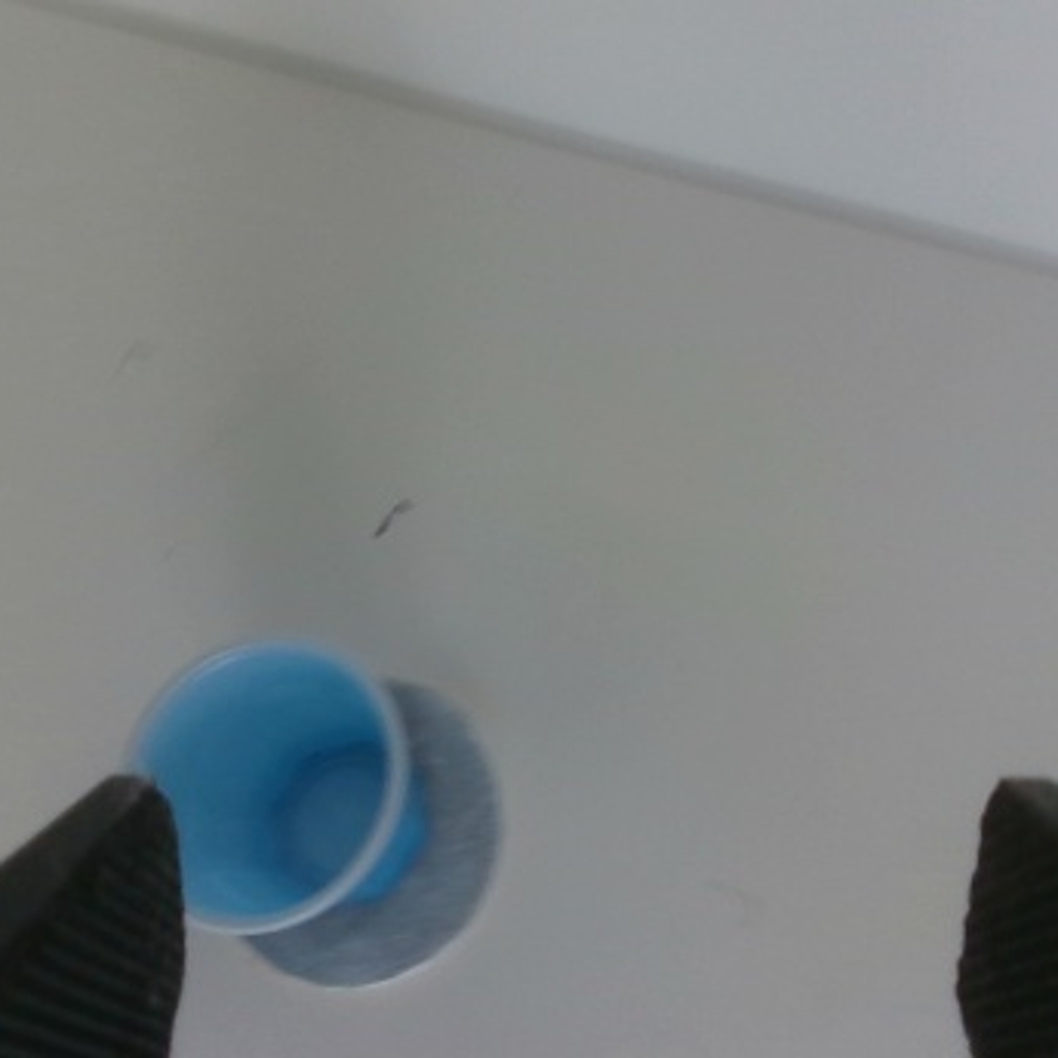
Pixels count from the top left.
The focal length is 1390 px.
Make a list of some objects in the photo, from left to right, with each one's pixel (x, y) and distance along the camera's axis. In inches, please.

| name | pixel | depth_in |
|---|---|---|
| blue cup | [284, 770] | 15.6 |
| gray round coaster | [370, 942] | 15.1 |

